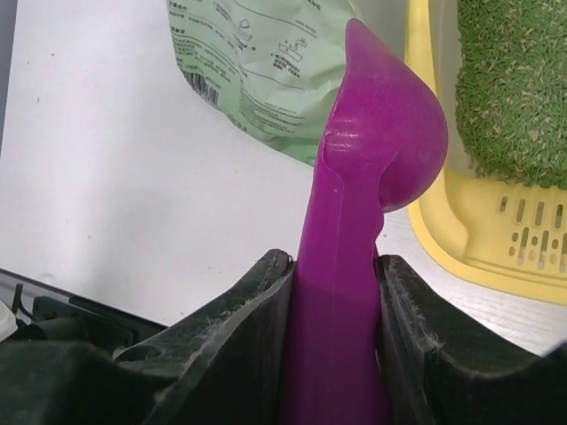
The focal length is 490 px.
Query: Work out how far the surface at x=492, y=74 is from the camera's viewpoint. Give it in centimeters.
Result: 38.9 centimeters or so.
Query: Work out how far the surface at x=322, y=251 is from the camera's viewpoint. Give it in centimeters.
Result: 12.9 centimeters or so.
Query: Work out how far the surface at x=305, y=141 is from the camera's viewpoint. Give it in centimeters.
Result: 45.6 centimeters or so.
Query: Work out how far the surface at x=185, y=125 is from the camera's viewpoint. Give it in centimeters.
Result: 60.0 centimeters or so.
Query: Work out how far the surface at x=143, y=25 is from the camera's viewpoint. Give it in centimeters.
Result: 63.9 centimeters or so.
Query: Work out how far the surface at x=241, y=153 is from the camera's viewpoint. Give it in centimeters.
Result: 55.5 centimeters or so.
